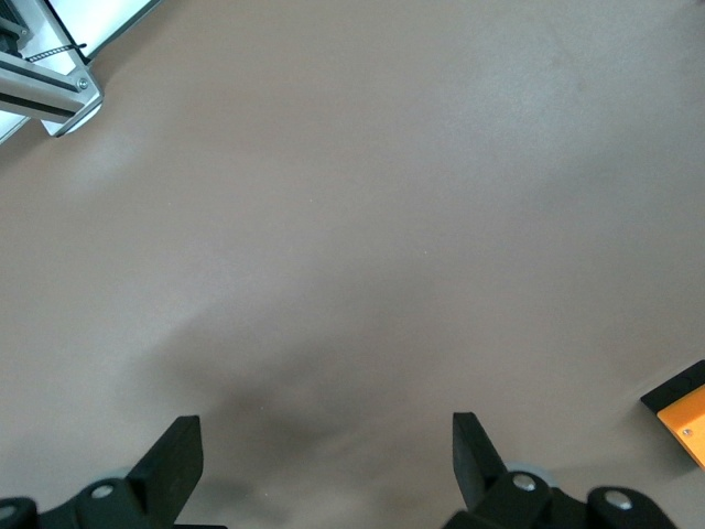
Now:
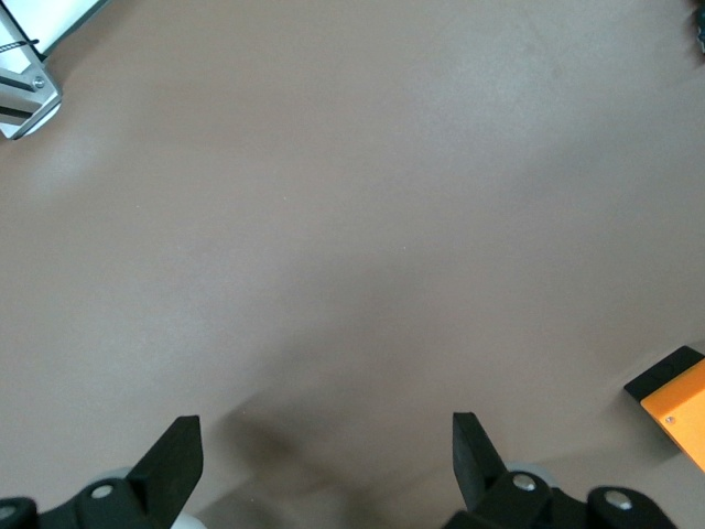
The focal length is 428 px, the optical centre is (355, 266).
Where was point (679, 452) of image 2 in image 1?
[695, 466]
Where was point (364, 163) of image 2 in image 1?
[389, 169]
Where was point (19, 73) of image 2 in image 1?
[65, 74]
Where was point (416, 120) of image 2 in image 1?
[442, 129]
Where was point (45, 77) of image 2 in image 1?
[89, 79]
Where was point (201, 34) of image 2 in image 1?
[237, 41]
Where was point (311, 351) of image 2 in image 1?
[330, 350]
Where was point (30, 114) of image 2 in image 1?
[73, 113]
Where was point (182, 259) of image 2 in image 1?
[209, 256]
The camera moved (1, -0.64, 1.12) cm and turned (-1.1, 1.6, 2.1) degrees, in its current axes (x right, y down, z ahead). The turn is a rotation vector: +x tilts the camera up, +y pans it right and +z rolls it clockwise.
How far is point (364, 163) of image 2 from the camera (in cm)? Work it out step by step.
Same point in image 1: (389, 169)
Lens distortion: small
Without the rotation = (389, 169) rotated by (1.1, -1.6, -2.1) degrees = (373, 160)
Parallax in x = 373 - 364 = 9 px, too small to triangulate
Depth by eye ≈ 41.3 cm
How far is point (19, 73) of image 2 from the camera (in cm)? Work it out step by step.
Same point in image 1: (65, 74)
Lens distortion: small
Without the rotation = (65, 74) rotated by (1.1, -1.6, -2.1) degrees = (37, 71)
Parallax in x = 37 - 19 = 18 px
Pixels from centre = 37 - 355 = -318 px
Depth = (focal length · move right - pixels from centre · move ahead) / parallax = (428 · 1 - (-318) · 1.12) / 18 = (428 - (-356.16)) / 18 = 784.16 / 18 = 43.6 cm
